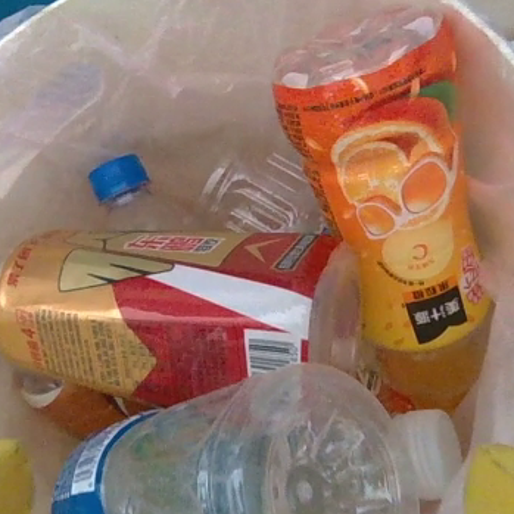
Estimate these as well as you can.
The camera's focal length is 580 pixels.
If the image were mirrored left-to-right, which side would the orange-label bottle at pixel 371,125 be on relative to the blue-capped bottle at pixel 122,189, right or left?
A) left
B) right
A
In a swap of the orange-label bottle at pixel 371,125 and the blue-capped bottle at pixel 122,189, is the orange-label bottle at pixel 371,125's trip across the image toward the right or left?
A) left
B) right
A
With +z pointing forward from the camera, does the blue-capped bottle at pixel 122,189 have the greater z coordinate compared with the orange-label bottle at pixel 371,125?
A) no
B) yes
B
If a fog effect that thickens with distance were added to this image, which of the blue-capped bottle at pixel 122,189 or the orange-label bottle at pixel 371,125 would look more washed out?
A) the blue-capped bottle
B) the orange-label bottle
A
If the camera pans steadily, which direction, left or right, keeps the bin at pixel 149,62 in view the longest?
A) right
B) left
B
